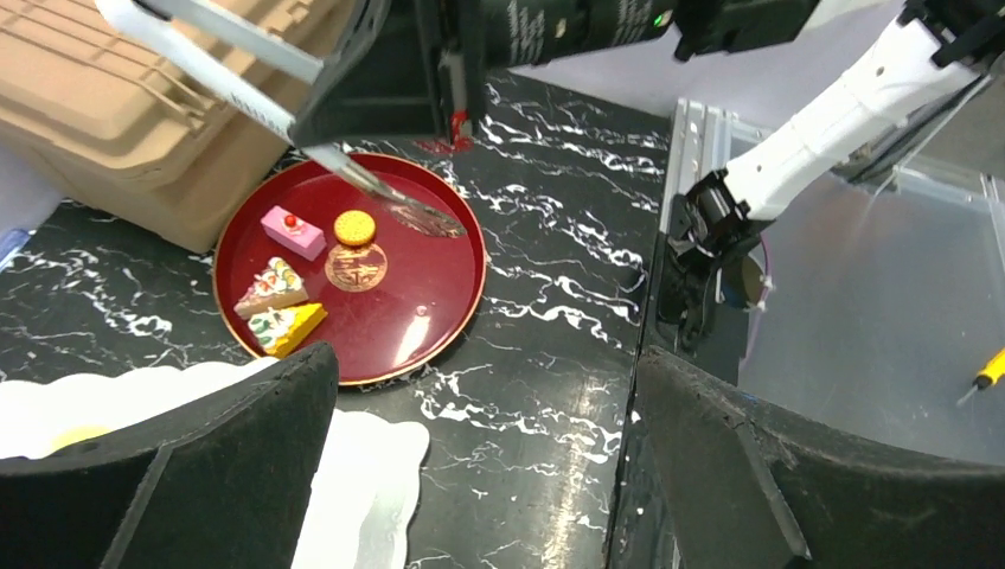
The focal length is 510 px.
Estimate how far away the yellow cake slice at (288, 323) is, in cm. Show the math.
True size: about 7.2 cm
Edge pixels: (258, 342), (320, 304)
Apparent size = sqrt((320 - 258)^2 + (342 - 304)^2) = 73 px
Distance = focal length * true size / apparent size = 510 * 7.2 / 73 = 50.3 cm
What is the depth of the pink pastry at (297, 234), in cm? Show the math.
True size: about 7.4 cm
Edge pixels: (264, 216), (323, 249)
Apparent size = sqrt((323 - 264)^2 + (249 - 216)^2) = 68 px
Distance = focal length * true size / apparent size = 510 * 7.4 / 68 = 55.5 cm
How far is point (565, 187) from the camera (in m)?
0.700
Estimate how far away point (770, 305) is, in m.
0.657
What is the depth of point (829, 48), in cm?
67.1
